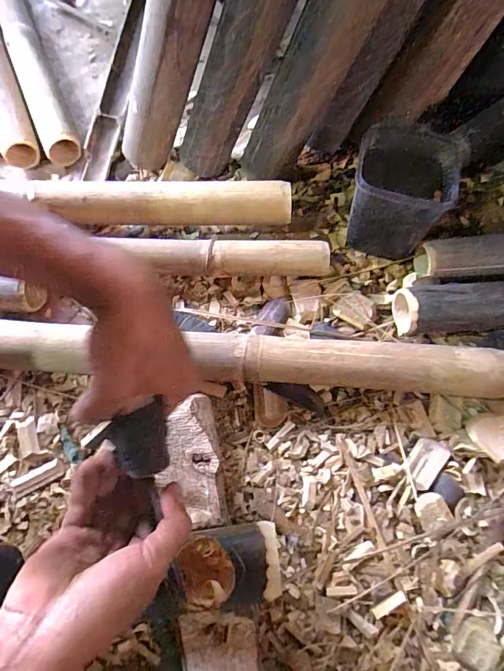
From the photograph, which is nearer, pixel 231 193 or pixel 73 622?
pixel 73 622

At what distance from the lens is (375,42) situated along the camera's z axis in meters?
0.485

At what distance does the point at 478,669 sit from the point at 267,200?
0.553 meters

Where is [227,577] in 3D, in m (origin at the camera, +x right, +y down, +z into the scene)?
(-0.023, 0.230, 0.396)

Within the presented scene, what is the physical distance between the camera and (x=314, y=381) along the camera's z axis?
46.8 cm

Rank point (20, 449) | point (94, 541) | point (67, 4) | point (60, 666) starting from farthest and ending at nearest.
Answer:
point (67, 4), point (20, 449), point (94, 541), point (60, 666)

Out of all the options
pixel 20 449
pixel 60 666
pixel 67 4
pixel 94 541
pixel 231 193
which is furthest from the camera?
pixel 67 4

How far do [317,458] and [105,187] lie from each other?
433mm

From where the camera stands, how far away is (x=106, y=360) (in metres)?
0.268

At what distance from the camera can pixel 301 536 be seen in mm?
450

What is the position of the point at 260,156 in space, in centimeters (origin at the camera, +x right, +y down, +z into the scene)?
(1.2, -24.8, 57.5)

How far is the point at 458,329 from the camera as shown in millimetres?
518

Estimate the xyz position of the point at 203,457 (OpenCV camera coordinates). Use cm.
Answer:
(-5.1, 12.8, 43.9)

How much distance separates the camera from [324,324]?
21.37 inches

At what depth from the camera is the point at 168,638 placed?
41.4 centimetres

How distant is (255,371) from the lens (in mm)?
467

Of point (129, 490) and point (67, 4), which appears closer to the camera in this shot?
point (129, 490)

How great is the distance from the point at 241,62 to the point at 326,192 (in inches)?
8.22

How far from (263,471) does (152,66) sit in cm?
50.2

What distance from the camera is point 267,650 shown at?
16.62 inches

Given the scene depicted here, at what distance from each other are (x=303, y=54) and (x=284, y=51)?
0.026 meters

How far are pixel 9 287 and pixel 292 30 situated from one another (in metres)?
0.437

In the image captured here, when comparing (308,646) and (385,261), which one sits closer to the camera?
(308,646)
